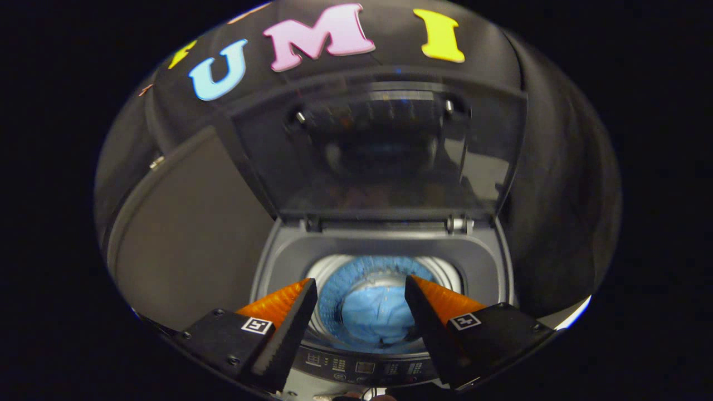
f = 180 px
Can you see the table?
No.
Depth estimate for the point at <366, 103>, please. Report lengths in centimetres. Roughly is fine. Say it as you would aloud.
Seventeen centimetres.
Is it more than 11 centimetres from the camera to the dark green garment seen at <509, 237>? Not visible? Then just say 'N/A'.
N/A
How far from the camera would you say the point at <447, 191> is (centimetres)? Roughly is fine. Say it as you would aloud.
Twenty-five centimetres.
